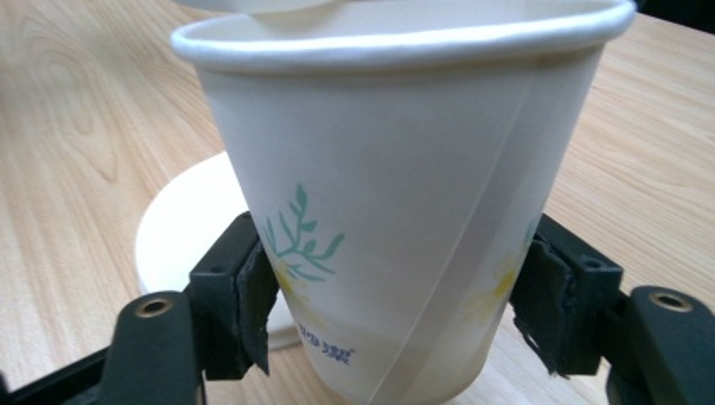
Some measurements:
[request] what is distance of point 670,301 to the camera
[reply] Approximately 6.3 centimetres.
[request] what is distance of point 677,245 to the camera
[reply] Approximately 16.7 centimetres.
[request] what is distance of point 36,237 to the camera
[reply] Approximately 15.8 centimetres.
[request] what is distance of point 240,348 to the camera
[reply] Approximately 7.1 centimetres.
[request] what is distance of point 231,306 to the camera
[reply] Approximately 6.8 centimetres.
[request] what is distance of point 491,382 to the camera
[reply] Approximately 12.4 centimetres.
